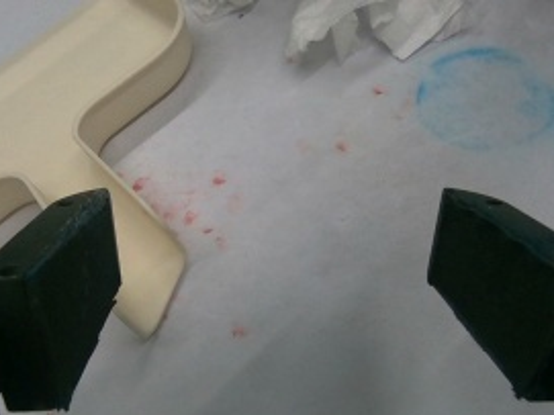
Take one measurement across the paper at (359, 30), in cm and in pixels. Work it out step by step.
True size ~ 6.6 cm
Edge pixels: (293, 30), (460, 30)
Size in the image = 460 - 293 = 167 px
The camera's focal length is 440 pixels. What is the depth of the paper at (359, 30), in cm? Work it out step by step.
Distance = focal length * true size / size in the image = 440 * 6.6 / 167 = 17.4 cm
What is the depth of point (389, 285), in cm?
12.8
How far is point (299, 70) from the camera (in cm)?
17.9
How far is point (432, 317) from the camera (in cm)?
12.1
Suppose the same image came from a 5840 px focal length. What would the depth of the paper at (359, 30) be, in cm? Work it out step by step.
Distance = focal length * true size / size in the image = 5840 * 6.6 / 167 = 230.8 cm
